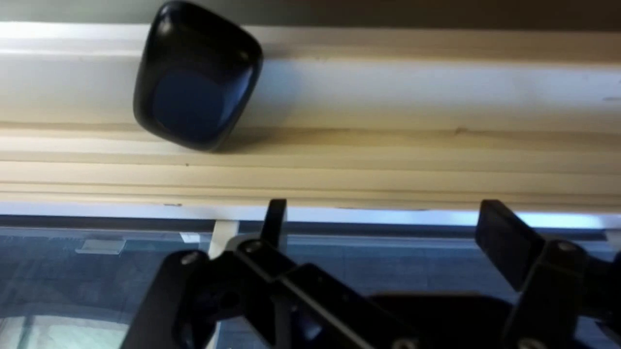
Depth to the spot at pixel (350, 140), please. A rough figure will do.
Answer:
28 cm
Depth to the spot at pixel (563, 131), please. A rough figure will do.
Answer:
27 cm
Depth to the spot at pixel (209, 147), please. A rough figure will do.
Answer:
24 cm
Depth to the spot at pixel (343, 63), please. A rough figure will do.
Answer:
23 cm
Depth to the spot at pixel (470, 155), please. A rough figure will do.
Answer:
27 cm
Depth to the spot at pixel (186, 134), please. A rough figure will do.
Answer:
23 cm
